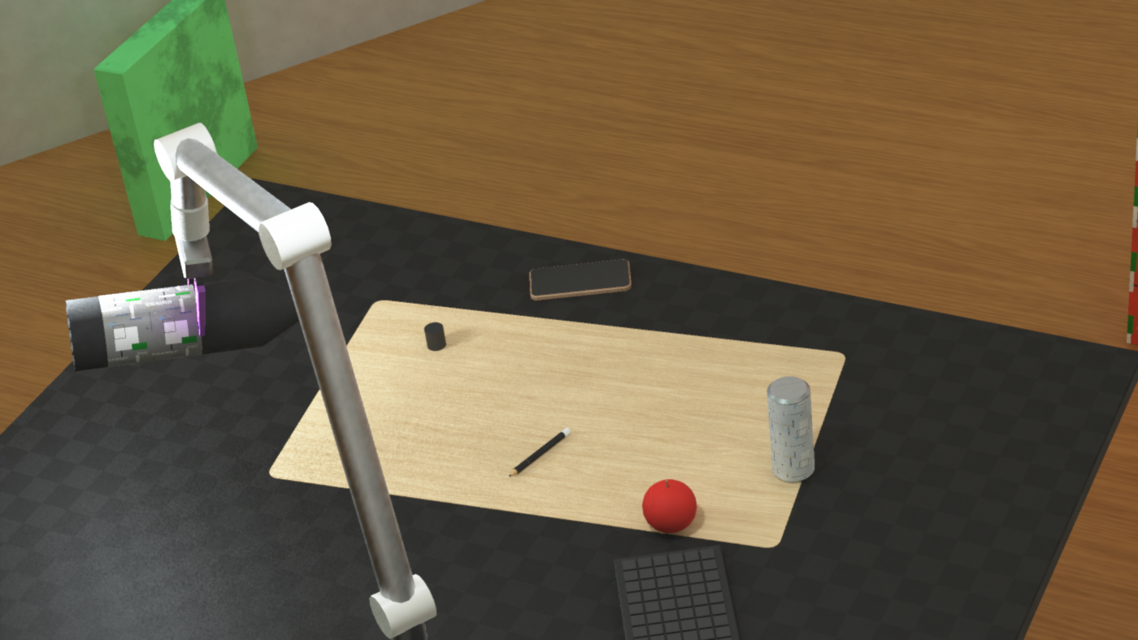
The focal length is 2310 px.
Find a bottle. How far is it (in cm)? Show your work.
Position in the image: (176, 322)
Edge pixels: (178, 286), (187, 356)
Span in the image = √((187 − 178)² + (356 − 286)²) = 71 px
Actual span ≈ 8.6 cm
Distance from the camera = focal length × actual span ÷ span in the image = 2310 × 8.6 ÷ 71 = 279.8 cm
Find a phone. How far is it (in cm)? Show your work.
Position in the image: (579, 279)
Edge pixels: (530, 285), (630, 274)
Span in the image = √((630 − 530)² + (285 − 274)²) = 101 px
Actual span ≈ 14.2 cm
Distance from the camera = focal length × actual span ÷ span in the image = 2310 × 14.2 ÷ 101 = 324.8 cm
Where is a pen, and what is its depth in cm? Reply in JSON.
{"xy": [540, 451], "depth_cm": 296.8}
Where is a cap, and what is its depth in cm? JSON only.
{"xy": [435, 336], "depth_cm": 315.7}
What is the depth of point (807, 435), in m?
2.84
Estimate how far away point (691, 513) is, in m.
2.81
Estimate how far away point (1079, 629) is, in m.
3.70
